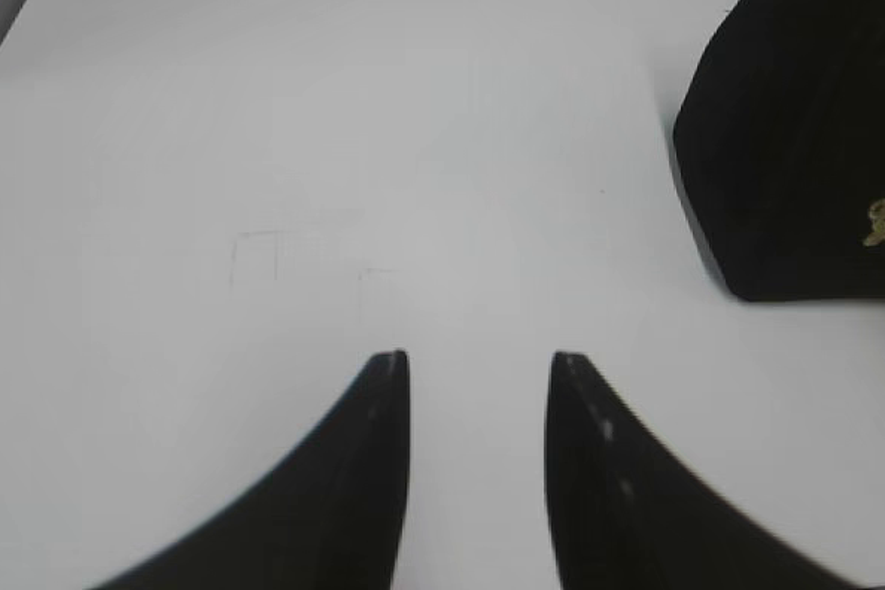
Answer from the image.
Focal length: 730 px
How far left/right must the TCP travel to sit in line with the bag located at (806,115)? Round it.
Estimate: 13 cm to the right.
Estimate the camera's range to the bag located at (806,115). Round it.
Estimated at 28 cm.
